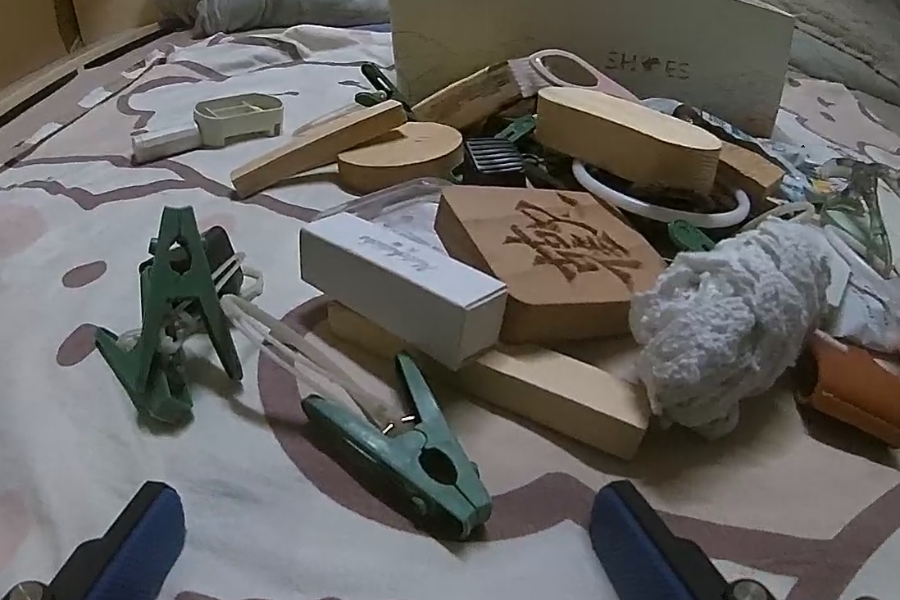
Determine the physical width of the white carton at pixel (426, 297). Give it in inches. Close to 1.0 inches.
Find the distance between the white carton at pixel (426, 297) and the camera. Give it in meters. Roughly 0.123 meters.
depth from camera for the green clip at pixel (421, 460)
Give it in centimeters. Somewhere near 11.3 centimeters.
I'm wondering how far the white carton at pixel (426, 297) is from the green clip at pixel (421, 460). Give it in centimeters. I'd say 3.9 centimeters.
